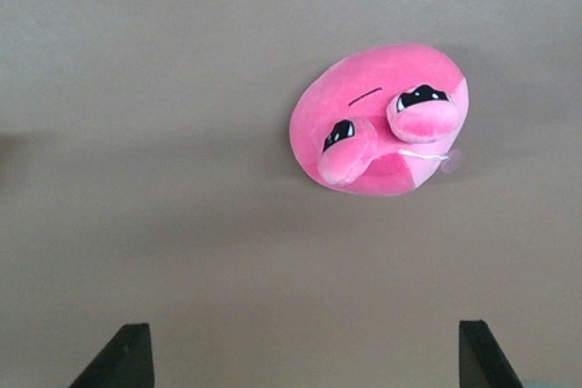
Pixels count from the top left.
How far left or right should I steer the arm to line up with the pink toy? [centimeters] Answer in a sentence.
The left-right offset of the pink toy with respect to the end effector is 4.3 centimeters to the right.
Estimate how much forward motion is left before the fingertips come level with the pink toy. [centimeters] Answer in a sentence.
Measured along the approach axis, the fingertips are short of the pink toy by 30.0 centimeters.
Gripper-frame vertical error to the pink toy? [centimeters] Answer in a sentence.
According to the wrist camera, the pink toy sits relative to the claw's center line at 3.8 centimeters up.
